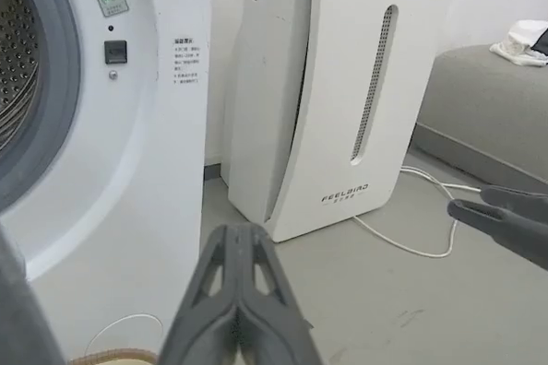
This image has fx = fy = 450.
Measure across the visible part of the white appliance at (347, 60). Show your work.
Actual size ≈ 39.9 cm
Opposite edges: (237, 46), (429, 72)
Apparent size = √((429 - 237)² + (72 - 46)²) = 194 px
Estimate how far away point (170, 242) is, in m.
0.578
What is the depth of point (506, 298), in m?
0.925
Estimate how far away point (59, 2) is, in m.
0.386
